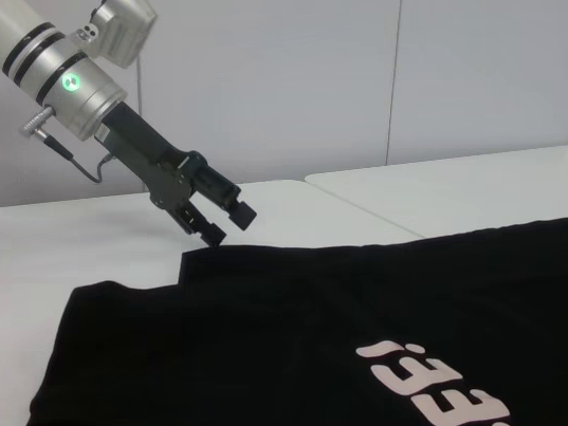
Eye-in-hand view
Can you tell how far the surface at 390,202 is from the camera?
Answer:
0.810 metres
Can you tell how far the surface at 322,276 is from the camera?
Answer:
0.555 metres
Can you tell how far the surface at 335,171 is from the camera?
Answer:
1.008 metres
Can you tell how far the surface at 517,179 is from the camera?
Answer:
0.947 metres
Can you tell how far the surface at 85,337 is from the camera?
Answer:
0.440 metres
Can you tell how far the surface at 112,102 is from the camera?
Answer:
0.567 metres
